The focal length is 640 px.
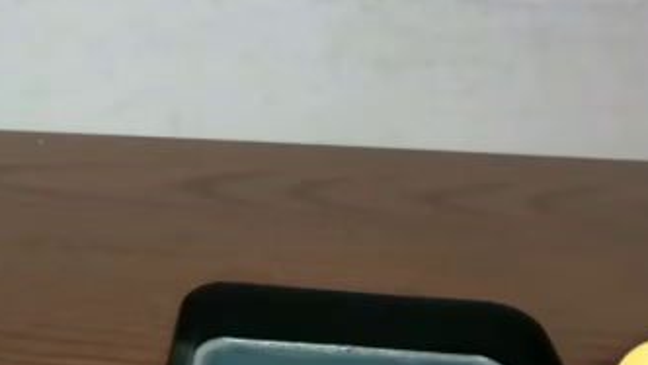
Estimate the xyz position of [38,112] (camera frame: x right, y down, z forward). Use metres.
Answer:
(-0.271, -0.067, 0.578)

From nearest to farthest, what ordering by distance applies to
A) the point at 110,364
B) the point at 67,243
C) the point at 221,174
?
the point at 110,364, the point at 67,243, the point at 221,174

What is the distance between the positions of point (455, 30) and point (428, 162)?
119 mm

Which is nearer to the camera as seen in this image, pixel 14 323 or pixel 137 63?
pixel 14 323

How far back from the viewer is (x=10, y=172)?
50.8 cm

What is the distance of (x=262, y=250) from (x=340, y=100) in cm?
21.0

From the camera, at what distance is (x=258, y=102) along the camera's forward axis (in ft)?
1.95

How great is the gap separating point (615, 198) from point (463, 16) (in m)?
0.21

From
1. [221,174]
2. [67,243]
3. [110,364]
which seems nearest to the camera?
[110,364]

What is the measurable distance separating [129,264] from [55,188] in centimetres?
13.1

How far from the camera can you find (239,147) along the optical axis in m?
0.60

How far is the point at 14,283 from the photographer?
37.5cm

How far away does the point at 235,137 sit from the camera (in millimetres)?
609

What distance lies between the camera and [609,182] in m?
0.62

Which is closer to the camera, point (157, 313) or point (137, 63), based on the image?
point (157, 313)

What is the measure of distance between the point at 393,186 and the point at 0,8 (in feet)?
1.23

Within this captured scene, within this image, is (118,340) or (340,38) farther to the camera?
(340,38)

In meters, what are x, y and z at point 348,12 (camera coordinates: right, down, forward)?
(0.018, -0.145, 0.570)

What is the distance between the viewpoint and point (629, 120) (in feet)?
2.12

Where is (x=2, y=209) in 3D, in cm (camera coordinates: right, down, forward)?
(-24.4, 2.0, 45.4)

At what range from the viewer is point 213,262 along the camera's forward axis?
1.388 feet

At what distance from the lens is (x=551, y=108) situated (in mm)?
630

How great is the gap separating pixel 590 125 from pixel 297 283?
372 mm
